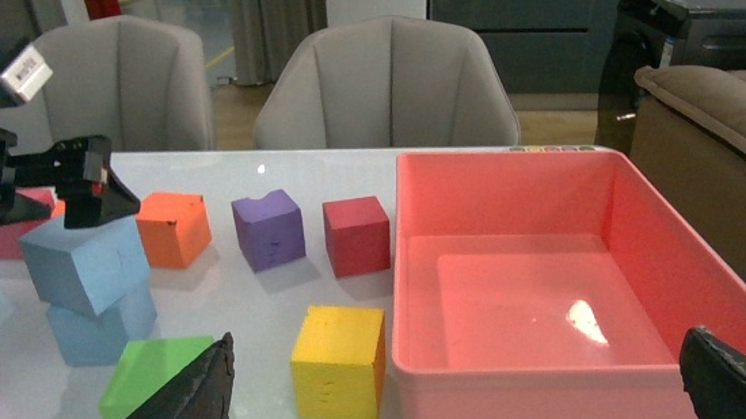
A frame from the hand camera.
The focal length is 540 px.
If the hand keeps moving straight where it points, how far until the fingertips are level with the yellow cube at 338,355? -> The fingertips would draw level with the yellow cube at 338,355 after a forward move of 0.208m.
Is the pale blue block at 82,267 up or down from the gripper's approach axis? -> For pointing at the pale blue block at 82,267, the required vertical shift in gripper coordinates is down.
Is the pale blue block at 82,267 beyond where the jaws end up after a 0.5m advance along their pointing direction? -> no
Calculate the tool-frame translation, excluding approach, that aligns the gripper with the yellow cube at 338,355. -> The sideways and vertical offset from the gripper's axis to the yellow cube at 338,355 is 0.046m left and 0.200m down.
